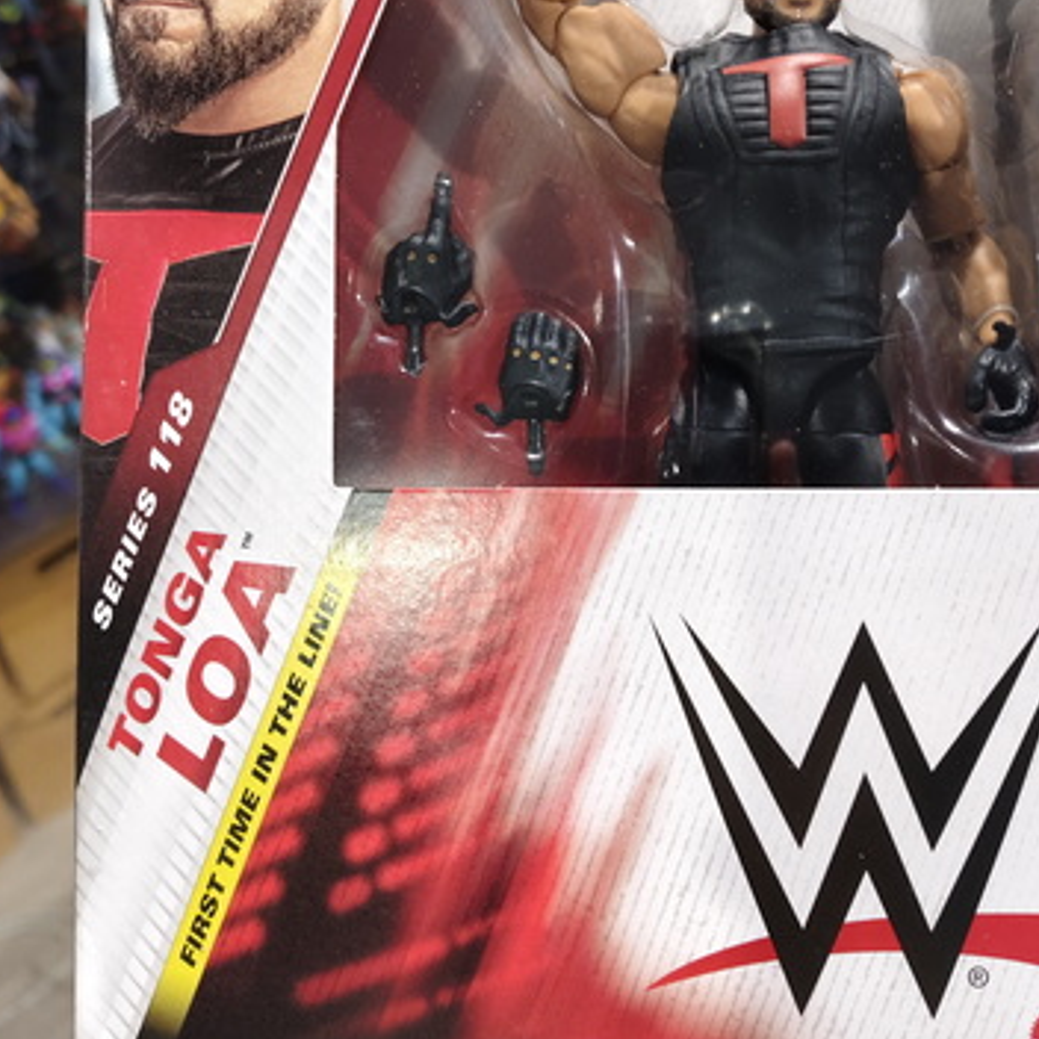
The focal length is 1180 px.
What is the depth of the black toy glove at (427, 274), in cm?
19.5
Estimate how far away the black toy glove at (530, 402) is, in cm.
19.5
